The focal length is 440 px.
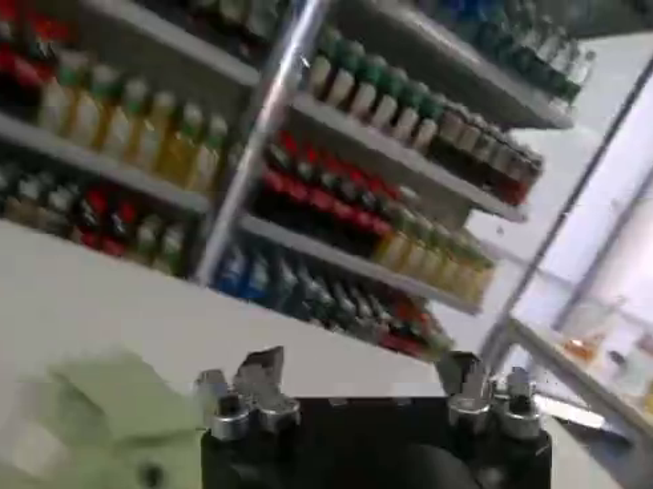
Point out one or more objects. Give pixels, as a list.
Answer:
- shirt (108,413)

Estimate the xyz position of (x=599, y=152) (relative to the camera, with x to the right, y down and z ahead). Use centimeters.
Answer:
(86.9, -29.4, 137.4)

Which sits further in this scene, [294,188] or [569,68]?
[569,68]

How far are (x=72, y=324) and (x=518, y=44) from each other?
144.5 centimetres

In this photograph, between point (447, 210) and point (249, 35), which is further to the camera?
point (447, 210)

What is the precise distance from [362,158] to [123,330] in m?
1.320

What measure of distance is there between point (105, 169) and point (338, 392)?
0.926 metres

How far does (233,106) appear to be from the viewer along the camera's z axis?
1428 mm

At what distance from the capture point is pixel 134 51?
131.8cm

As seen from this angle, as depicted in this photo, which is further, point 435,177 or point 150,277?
point 435,177

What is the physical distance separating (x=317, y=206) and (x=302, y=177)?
0.096m

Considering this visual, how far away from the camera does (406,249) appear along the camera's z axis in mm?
1416

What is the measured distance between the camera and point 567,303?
2.529 meters

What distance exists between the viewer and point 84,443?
0.258 meters

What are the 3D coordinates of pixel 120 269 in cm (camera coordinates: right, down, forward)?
(-22.2, 2.7, 47.5)

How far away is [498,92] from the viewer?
4.670 feet

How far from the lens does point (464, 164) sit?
1451mm

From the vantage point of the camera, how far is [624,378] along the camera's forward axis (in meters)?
1.172
